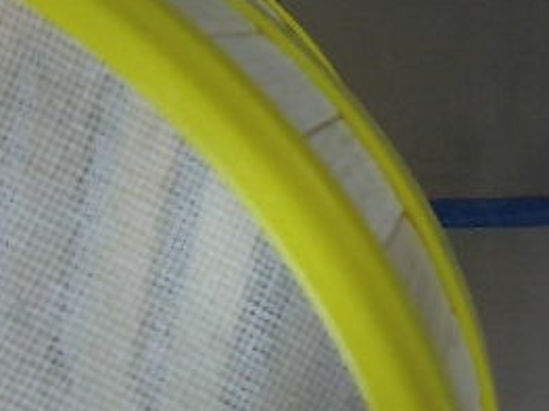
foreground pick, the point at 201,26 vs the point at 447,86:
the point at 201,26
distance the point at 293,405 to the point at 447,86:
18 cm
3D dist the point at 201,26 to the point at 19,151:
5 cm
